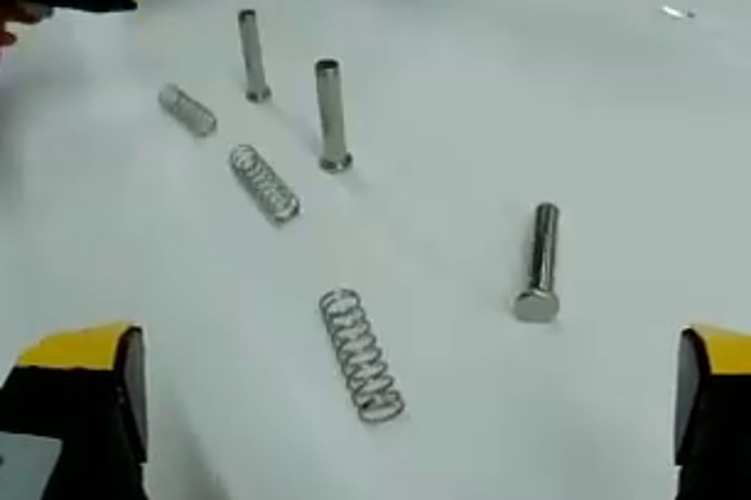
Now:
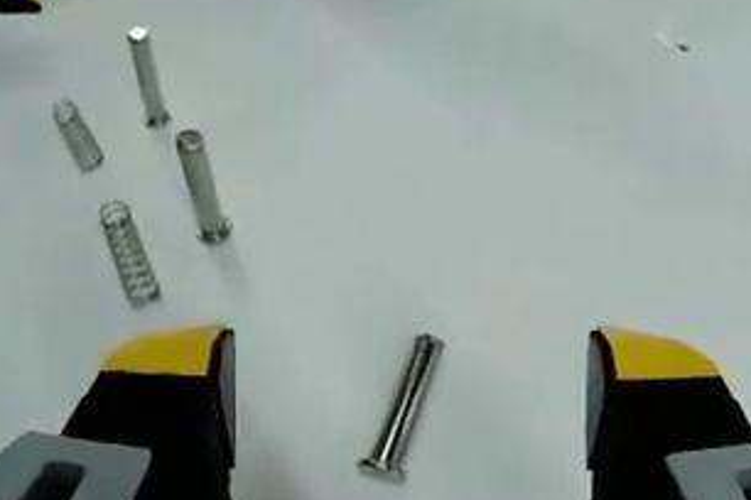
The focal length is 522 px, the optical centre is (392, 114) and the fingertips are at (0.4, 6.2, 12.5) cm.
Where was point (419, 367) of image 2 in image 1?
[545, 224]
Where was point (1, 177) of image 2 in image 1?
[114, 150]
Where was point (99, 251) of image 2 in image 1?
[228, 190]
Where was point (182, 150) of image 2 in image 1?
[321, 74]
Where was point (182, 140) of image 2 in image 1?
[321, 66]
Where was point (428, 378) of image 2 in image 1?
[553, 231]
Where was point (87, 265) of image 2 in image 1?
[221, 200]
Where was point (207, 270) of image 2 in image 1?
[336, 191]
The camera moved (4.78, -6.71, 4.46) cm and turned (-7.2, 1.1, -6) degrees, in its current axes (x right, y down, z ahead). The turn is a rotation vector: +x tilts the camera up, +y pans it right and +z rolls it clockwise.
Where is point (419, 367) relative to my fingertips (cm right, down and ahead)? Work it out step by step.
In image 1: (545, 224)
Lens distortion: too large to triangulate
Depth ≈ 17.9 cm
Right of the camera ≈ 1.0 cm
Down from the camera ≈ 9.5 cm
From the fingertips = (right, down, depth) − fingertips = (1.0, 9.5, 17.9) − (0.4, 6.2, 12.5) = (0.6, 3.3, 5.4) cm
Between the fingers? no
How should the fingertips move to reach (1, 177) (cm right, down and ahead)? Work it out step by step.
In image 1: (114, 150)
Lens distortion: too large to triangulate
Depth ≈ 23.4 cm
Right of the camera ≈ -22.3 cm
Down from the camera ≈ 3.6 cm
From the fingertips = (right, down, depth) − fingertips = (-22.3, 3.6, 23.4) − (0.4, 6.2, 12.5) = (-22.7, -2.6, 10.9) cm
Between the fingers? no
